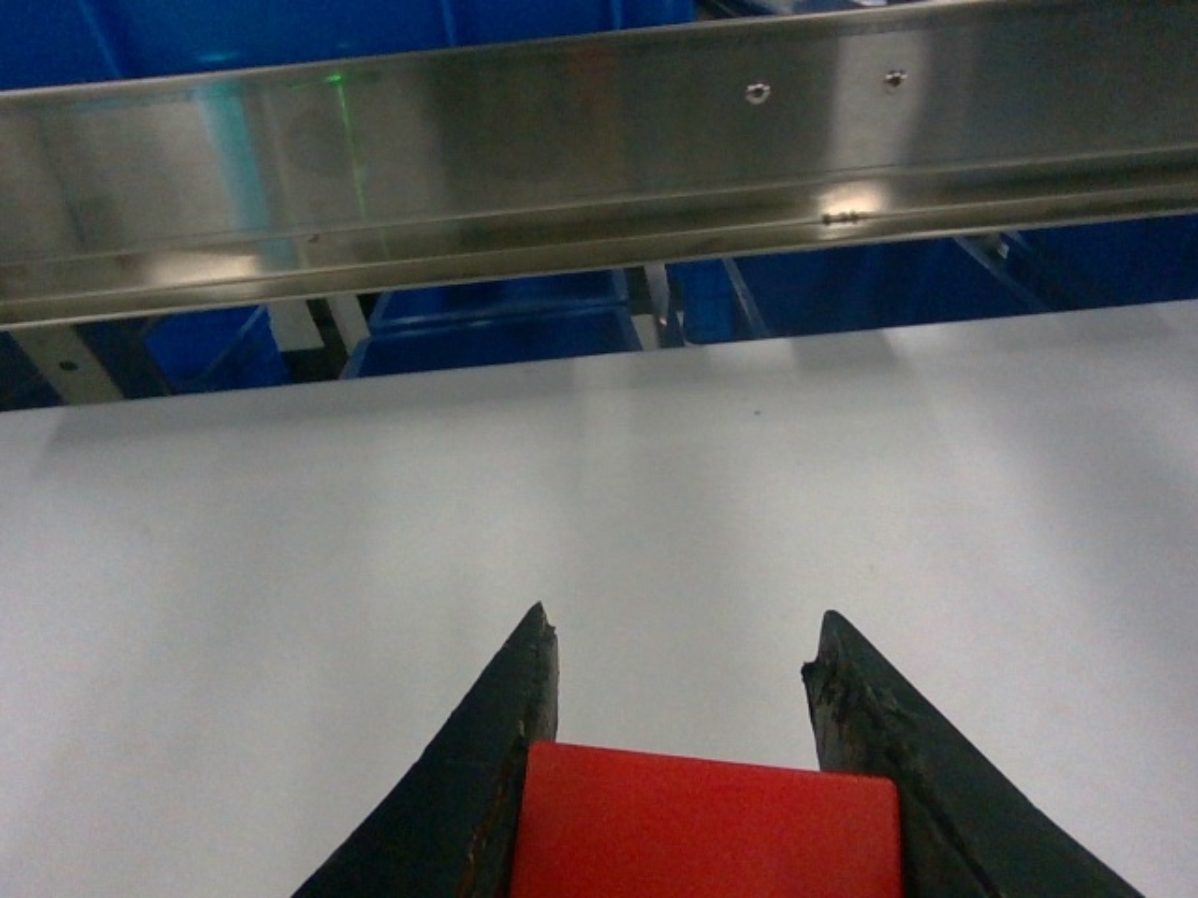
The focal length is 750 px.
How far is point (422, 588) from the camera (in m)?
0.350
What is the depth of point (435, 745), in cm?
7.0
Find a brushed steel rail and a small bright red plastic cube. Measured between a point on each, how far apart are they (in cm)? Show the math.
Brushed steel rail: pixel (564, 159), depth ≈ 31.6 cm
Small bright red plastic cube: pixel (708, 825), depth ≈ 6.5 cm
Offset across the image ≈ 16.4 cm
Depth offset = 31.6 - 6.5 = 25.1 cm
Distance = √(offset across the image² + depth offset²) = √(16.4² + 25.1²) = 30.0 cm
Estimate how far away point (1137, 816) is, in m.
0.261
